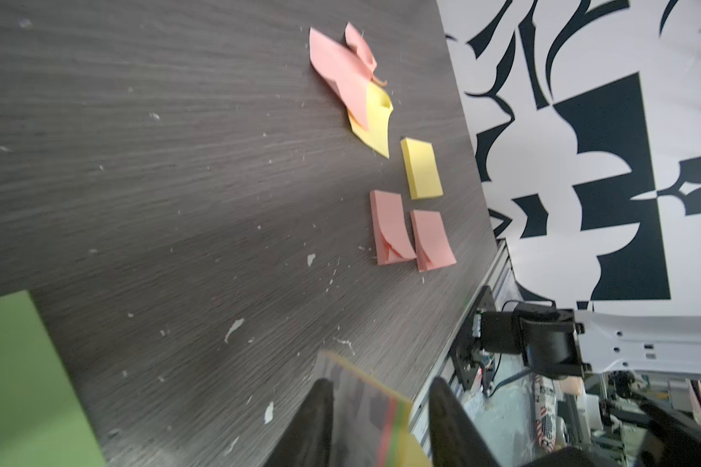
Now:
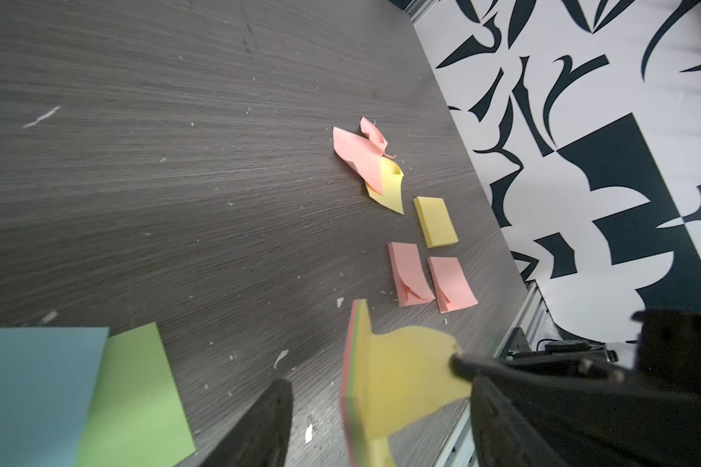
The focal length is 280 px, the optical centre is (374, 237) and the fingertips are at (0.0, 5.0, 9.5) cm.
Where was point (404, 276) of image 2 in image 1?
[386, 231]
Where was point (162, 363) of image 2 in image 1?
[46, 349]
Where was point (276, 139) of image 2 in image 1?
[229, 29]
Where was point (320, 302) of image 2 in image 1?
[287, 259]
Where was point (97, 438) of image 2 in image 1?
out of view
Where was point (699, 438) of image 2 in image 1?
out of view
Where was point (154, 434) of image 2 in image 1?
[48, 445]
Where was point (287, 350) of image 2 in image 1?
[243, 319]
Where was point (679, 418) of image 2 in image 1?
out of view
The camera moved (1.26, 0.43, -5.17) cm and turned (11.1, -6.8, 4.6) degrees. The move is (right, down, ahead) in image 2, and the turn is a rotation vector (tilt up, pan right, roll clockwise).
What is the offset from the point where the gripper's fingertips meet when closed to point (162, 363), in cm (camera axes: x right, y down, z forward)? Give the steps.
In image 1: (46, 349)
Lens distortion: small
With the camera's turn undone = (46, 349) rotated by (-11.1, 6.8, -4.6) degrees = (99, 424)
Parallax in x = 99 - 162 = -63 px
Pixels from centre = 99 - 374 = -275 px
Depth = (focal length × move right - pixels from centre × move ahead) / parallax = (280 × 1.26 - (-275) × (-5.17)) / (-63) = (352.8 - 1421.75) / (-63) = -1068.95 / (-63) = 17.0 cm
Right of the camera ≈ -13.0 cm
Down from the camera ≈ 7.2 cm
From the fingertips = (right, down, depth) - fingertips = (-13.0, 7.2, 17.0) - (0.0, 5.0, 9.5) = (-13.0, 2.2, 7.5) cm
Between the fingers? no
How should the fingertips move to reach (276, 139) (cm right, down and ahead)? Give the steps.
In image 1: (229, 29)
Lens distortion: small, but non-square pixels can throw off triangulation
Estimated depth ≈ 29.0 cm
Right of the camera ≈ -10.2 cm
Down from the camera ≈ -9.6 cm
From the fingertips = (right, down, depth) - fingertips = (-10.2, -9.6, 29.0) - (0.0, 5.0, 9.5) = (-10.2, -14.6, 19.5) cm
Between the fingers? no
